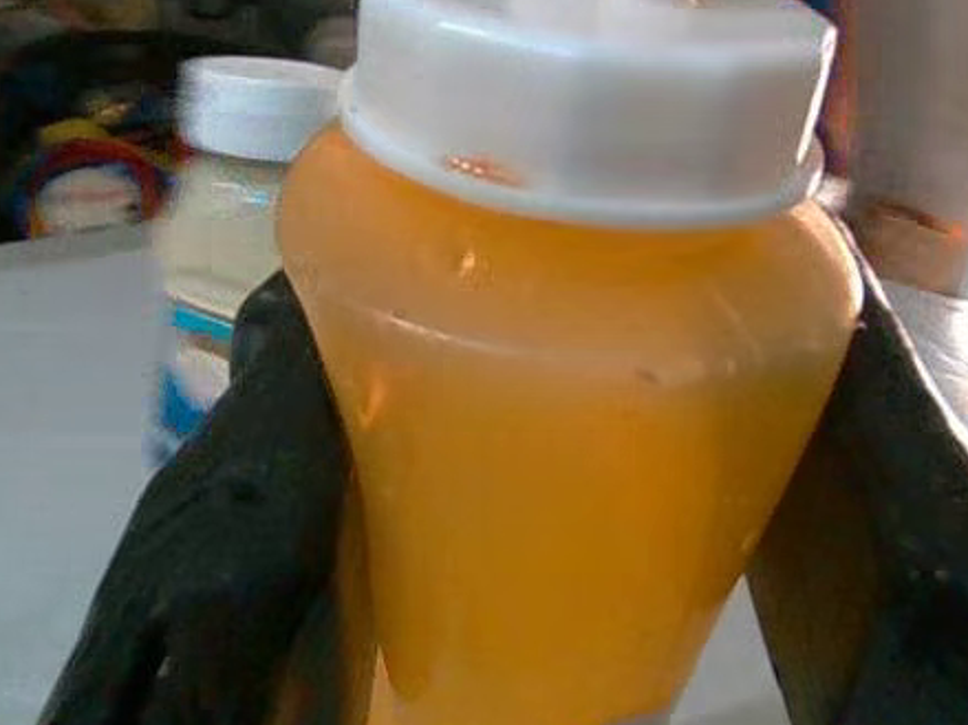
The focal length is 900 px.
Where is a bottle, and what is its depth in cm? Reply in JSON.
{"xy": [578, 294], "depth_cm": 5.9}
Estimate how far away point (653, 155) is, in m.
0.059
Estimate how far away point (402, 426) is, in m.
0.060
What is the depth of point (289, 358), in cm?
6.3
